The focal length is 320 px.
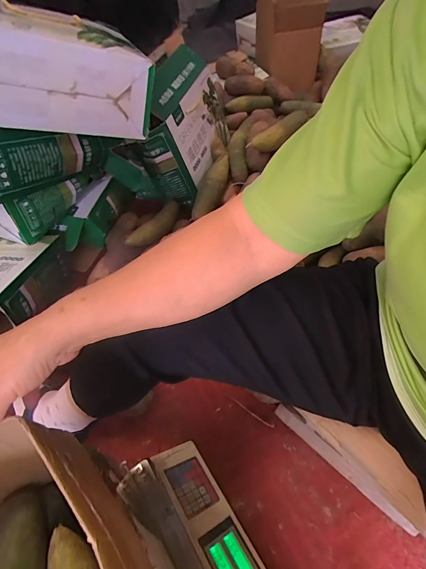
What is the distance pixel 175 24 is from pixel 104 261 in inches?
77.55

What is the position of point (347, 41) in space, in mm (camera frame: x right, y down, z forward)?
(611, -1105, 1451)

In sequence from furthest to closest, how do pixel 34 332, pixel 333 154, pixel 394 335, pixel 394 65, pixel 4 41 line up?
pixel 4 41
pixel 394 335
pixel 34 332
pixel 333 154
pixel 394 65

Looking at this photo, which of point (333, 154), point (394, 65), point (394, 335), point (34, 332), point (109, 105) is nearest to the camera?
point (394, 65)

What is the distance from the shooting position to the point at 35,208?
73.7cm

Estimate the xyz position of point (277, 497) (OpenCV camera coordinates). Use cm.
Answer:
(11.0, 36.3, 54.4)

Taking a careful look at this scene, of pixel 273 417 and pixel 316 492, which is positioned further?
pixel 273 417

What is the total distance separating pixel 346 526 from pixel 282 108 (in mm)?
1303

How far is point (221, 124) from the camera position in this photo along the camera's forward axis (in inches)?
41.80

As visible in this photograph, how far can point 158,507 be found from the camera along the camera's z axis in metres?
0.46

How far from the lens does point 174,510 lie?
0.47 metres

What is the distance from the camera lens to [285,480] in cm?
56.0

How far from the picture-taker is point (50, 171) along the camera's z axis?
0.67m

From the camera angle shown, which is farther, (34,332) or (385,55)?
(34,332)

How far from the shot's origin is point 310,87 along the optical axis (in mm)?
1280

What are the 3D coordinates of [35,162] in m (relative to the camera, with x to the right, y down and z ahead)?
(-0.353, -0.243, 0.636)

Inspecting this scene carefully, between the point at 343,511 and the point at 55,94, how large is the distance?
2.798 ft

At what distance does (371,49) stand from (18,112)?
1.872 ft

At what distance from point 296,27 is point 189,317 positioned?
4.355ft

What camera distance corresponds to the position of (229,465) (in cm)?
58.5

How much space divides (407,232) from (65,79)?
581mm

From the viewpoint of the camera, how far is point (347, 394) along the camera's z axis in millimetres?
355
